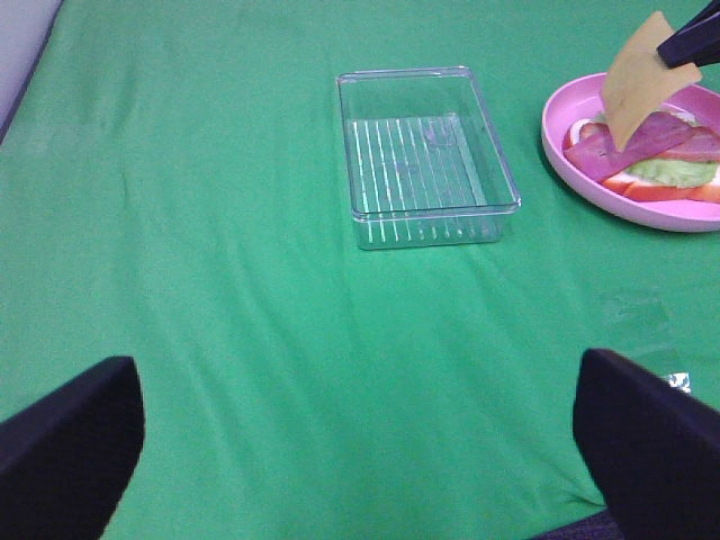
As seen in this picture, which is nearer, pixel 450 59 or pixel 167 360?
pixel 167 360

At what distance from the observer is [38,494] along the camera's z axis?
84mm

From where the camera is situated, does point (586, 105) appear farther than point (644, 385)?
Yes

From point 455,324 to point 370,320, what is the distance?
0.210ft

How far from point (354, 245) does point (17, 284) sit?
0.27 metres

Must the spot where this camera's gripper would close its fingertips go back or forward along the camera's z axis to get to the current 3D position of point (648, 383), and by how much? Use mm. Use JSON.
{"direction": "back", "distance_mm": 20}

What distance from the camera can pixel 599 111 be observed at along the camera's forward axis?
1.829 feet

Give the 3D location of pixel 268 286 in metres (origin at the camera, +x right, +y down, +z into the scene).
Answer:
(-0.071, 0.032, 0.439)

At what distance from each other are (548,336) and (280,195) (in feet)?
0.84

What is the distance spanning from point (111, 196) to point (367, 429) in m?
0.31

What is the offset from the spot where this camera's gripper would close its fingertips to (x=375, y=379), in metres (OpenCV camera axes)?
(0.012, 0.063, 0.269)

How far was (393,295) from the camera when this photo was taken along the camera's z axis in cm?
43.6

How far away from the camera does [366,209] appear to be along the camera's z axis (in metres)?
0.49

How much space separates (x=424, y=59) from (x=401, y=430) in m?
0.44

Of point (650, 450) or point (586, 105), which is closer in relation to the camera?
point (650, 450)

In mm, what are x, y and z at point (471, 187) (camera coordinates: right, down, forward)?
(105, -54, 512)

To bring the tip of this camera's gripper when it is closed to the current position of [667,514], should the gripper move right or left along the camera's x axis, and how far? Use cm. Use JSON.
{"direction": "right", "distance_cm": 5.0}

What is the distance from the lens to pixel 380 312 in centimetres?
42.6

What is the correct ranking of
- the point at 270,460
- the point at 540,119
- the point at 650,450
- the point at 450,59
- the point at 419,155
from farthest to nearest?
1. the point at 450,59
2. the point at 540,119
3. the point at 419,155
4. the point at 270,460
5. the point at 650,450

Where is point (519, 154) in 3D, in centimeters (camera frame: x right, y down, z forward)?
(15.7, -8.8, 54.3)

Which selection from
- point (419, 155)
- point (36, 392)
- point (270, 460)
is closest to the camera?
point (270, 460)

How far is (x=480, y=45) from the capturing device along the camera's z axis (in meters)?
0.67

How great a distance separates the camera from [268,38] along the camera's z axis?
67.0 centimetres

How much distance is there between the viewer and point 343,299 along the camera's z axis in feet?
1.42

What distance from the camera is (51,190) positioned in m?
0.50

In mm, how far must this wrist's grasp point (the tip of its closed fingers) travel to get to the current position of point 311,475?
257

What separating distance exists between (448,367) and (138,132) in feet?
1.25
